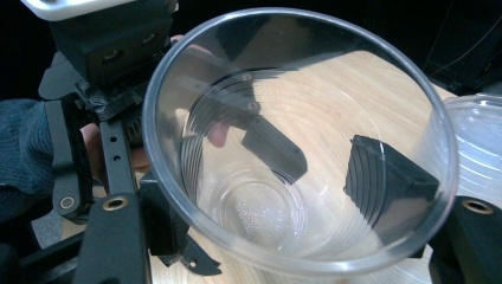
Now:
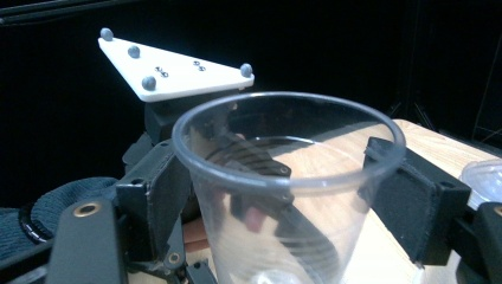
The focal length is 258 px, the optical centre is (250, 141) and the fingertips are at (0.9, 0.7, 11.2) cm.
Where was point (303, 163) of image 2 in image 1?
[266, 94]
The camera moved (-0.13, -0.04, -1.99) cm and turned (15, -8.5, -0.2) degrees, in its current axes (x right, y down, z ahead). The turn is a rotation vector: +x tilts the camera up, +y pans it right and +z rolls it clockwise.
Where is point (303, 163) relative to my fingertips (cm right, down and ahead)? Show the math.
In image 1: (266, 94)
Lens distortion: small
Without the rotation = (266, 94) rotated by (-15, 8.5, 0.2) degrees = (305, 162)
Shift in x = 305 - 303 = 2 px, too small to triangulate
Estimated depth ~ 11.6 cm
Right of the camera = (x - centre x) * depth / focal length = (303 - 250) * 11.6 / 258 = 2.4 cm
Down from the camera = (y - centre y) * depth / focal length = (163 - 141) * 11.6 / 258 = 1.0 cm
Offset = (right, down, depth) - fingertips = (2.4, 1.0, 11.6) - (0.9, 0.7, 11.2) = (1.5, 0.3, 0.4) cm
Would the fingertips close on that exact spot? yes
